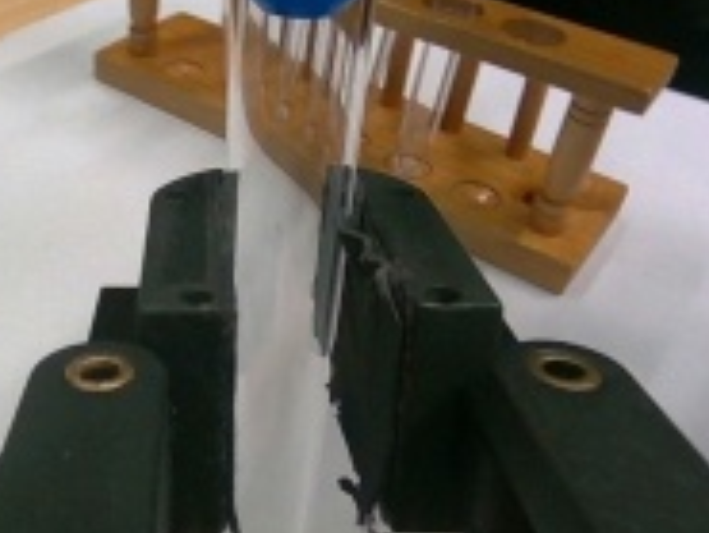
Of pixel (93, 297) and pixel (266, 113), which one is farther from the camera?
pixel (93, 297)

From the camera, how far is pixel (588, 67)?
283 mm

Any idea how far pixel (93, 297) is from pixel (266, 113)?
231 mm

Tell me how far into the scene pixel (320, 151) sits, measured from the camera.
74 mm

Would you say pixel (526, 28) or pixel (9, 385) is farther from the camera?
pixel (526, 28)

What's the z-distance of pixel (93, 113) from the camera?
374 mm

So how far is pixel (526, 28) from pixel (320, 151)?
245 mm

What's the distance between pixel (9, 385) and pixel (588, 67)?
212 mm

